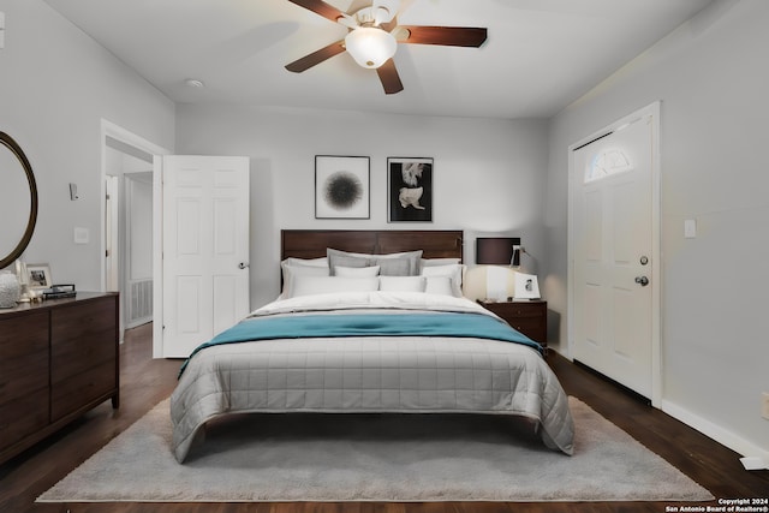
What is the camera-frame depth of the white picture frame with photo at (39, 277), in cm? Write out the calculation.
Edges: (27, 276), (51, 276)
True span across the line of sight ≈ 13.9 cm
Span in the image = 51 - 27 = 24 px
Focal length ≈ 420 px
Depth = focal length · true span / span in the image = 420 · 13.9 / 24 = 243.2 cm
